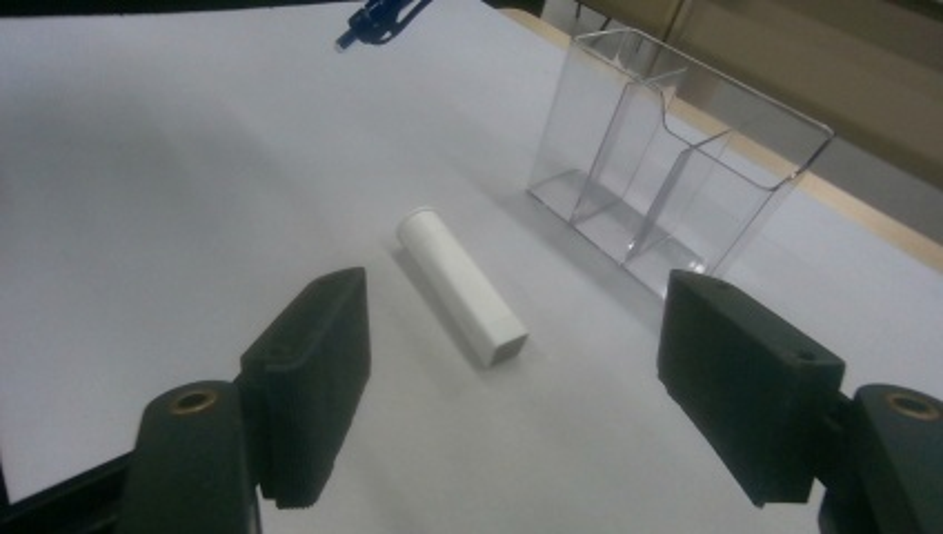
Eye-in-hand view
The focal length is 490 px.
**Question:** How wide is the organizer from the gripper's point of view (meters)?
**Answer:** 0.126 m.

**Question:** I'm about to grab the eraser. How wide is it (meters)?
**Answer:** 0.023 m.

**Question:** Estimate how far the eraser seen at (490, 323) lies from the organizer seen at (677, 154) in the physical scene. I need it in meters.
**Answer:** 0.122 m.

